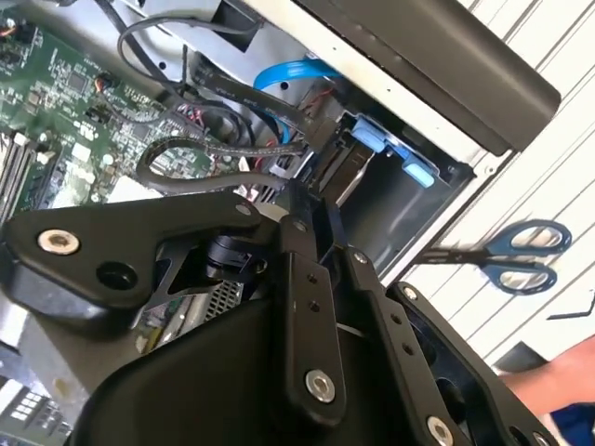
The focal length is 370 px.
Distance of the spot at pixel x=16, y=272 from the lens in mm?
Roughly 63 mm
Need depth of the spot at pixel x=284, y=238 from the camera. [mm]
Roughly 114 mm
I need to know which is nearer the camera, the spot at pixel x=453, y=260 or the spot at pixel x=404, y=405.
The spot at pixel x=404, y=405
